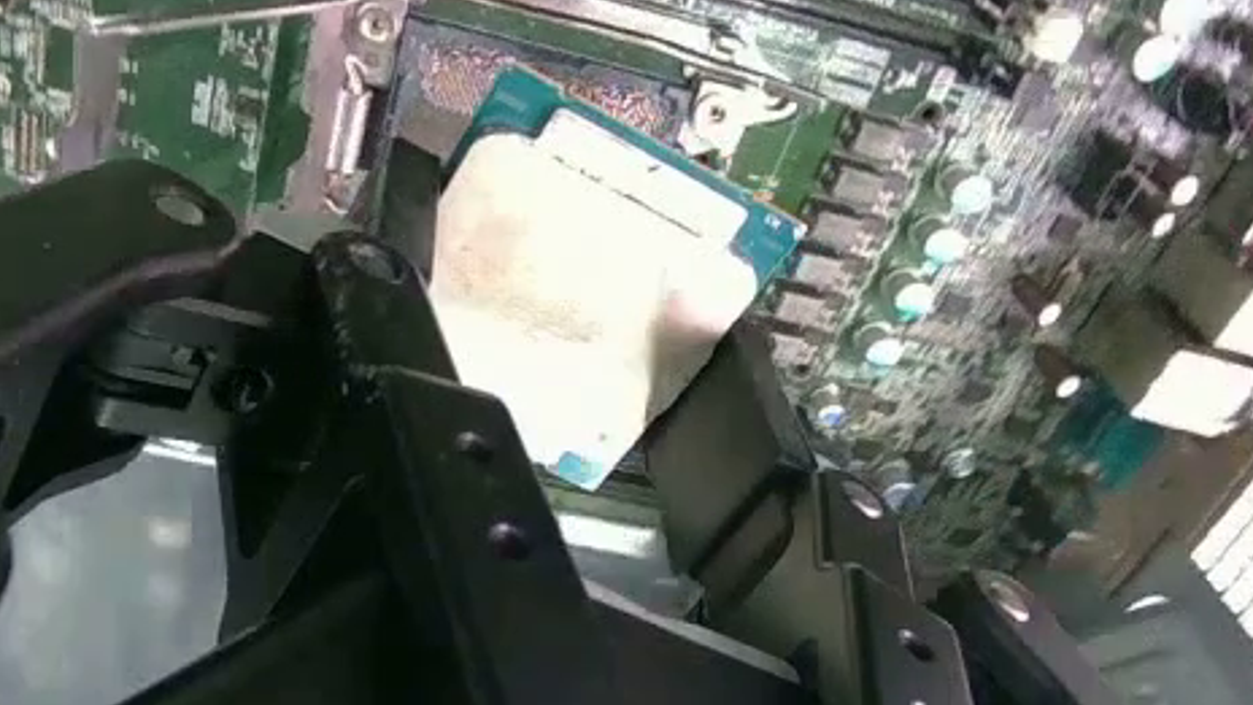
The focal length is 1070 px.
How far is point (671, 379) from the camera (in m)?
0.15
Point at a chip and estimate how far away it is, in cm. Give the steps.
Position in the image: (581, 298)
Opposite edges: (439, 205), (702, 365)
Size in the image = √((702 − 439)² + (365 − 205)²) = 308 px
Actual size ≈ 4.4 cm
Distance = focal length × actual size / size in the image = 1070 × 4.4 / 308 = 15.3 cm
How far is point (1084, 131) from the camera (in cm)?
22.2
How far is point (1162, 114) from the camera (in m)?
0.22
